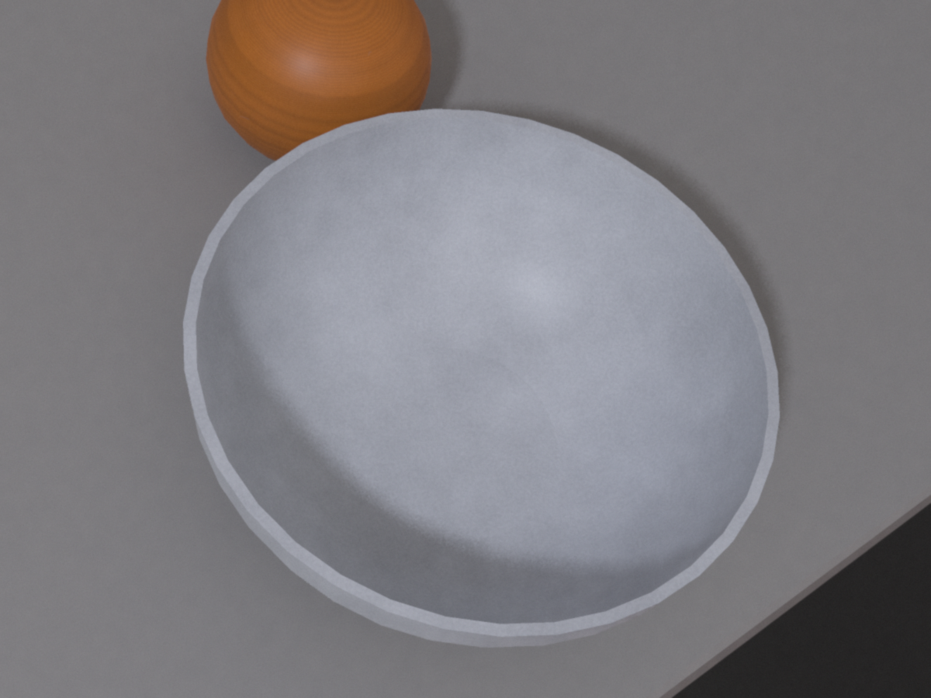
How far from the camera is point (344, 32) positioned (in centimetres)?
43.2

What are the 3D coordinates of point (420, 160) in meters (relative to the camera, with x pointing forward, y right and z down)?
(0.438, -0.013, -0.052)

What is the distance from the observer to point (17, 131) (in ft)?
1.524

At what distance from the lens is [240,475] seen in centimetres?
39.0

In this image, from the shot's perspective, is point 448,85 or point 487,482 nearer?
point 487,482

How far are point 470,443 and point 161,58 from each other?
0.159m

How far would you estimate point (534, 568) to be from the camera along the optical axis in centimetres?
41.7

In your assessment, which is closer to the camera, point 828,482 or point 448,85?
point 828,482

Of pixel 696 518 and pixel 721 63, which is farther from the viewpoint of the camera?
pixel 721 63

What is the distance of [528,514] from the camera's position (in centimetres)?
42.9

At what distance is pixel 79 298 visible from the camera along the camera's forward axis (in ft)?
1.444

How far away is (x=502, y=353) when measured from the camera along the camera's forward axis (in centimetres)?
45.3

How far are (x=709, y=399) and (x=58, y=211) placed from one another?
19.2cm

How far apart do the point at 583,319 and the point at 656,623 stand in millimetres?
89

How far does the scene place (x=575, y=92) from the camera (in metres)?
0.516

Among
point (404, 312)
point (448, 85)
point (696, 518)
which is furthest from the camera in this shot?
point (448, 85)

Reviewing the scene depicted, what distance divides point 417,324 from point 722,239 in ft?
0.356

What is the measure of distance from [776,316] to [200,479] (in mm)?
184

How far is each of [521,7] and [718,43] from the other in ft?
0.227

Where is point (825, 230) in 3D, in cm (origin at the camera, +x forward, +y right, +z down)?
(50.7, 11.6, -3.8)

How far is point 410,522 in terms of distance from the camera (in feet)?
1.380

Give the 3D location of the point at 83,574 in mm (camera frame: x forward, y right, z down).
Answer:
(400, -97, 57)

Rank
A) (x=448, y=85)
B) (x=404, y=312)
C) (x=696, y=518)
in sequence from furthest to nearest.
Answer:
(x=448, y=85)
(x=404, y=312)
(x=696, y=518)
